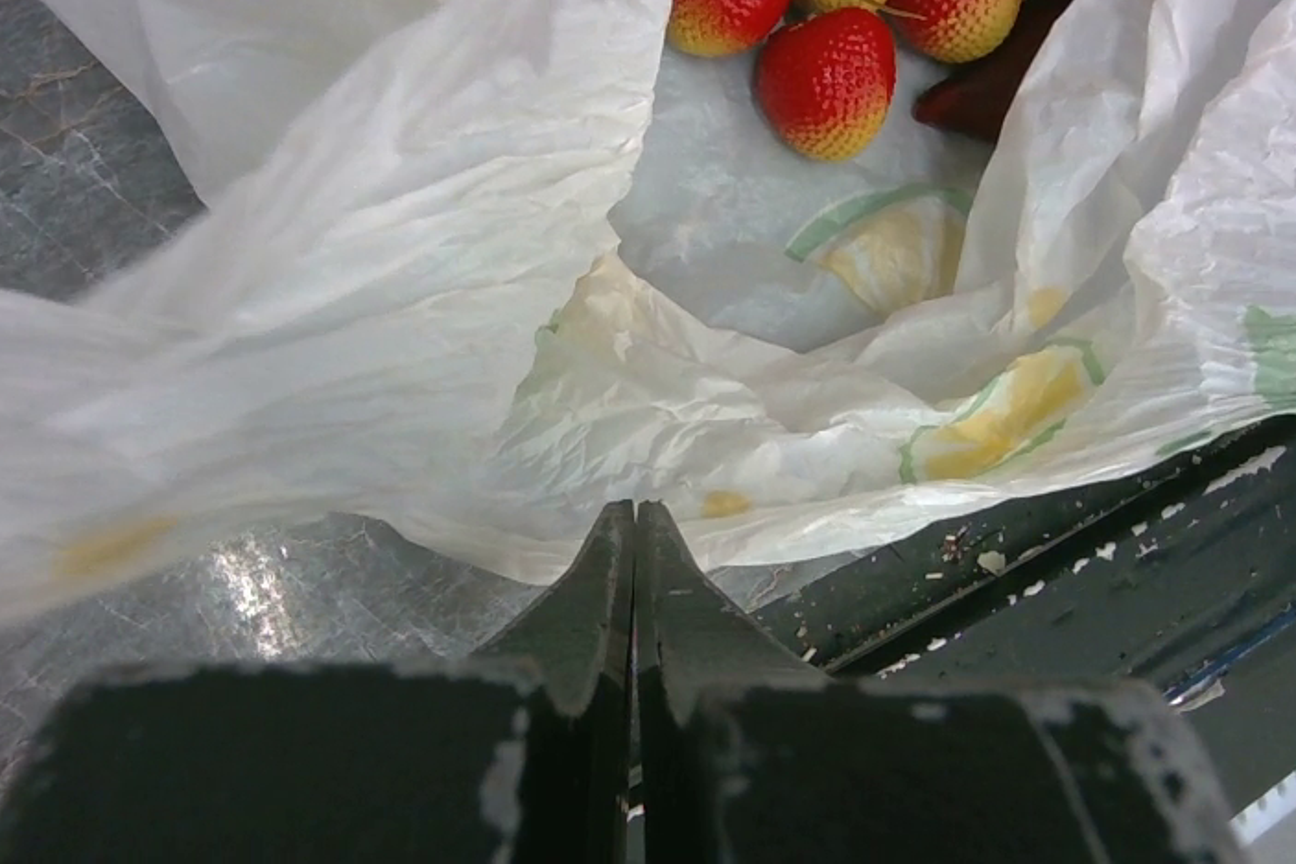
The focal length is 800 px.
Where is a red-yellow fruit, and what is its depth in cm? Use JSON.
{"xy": [826, 61], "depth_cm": 20.4}
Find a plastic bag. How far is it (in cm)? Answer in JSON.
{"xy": [343, 358], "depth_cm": 14.3}
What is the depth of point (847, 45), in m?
0.204
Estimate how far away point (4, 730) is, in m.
0.175
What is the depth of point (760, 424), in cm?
17.8
